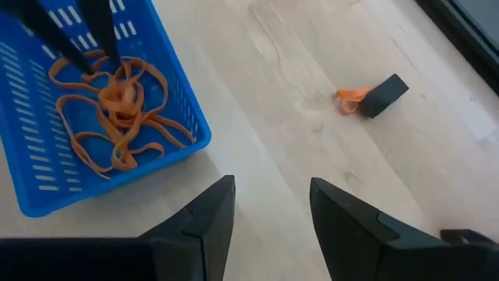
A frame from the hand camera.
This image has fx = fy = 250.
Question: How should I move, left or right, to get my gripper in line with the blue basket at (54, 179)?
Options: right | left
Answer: left

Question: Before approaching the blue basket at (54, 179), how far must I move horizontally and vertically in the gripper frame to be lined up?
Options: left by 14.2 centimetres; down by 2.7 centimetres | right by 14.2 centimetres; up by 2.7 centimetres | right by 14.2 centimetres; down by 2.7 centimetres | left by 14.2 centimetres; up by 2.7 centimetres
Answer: left by 14.2 centimetres; down by 2.7 centimetres

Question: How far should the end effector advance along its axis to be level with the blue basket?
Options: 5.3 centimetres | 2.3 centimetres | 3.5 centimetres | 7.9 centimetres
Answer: 5.3 centimetres

